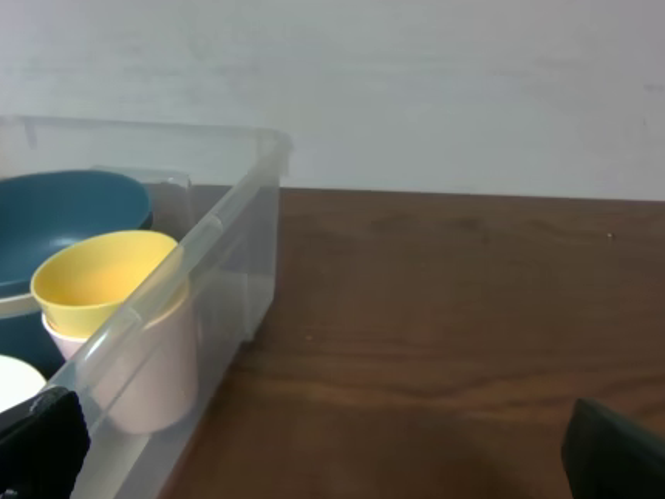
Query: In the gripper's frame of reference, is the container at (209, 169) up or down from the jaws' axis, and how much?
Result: down 0.032 m
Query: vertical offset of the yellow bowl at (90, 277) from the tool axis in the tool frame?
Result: down 0.053 m
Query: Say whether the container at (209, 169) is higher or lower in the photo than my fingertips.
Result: higher
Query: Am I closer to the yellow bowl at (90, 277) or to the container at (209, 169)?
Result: yellow bowl
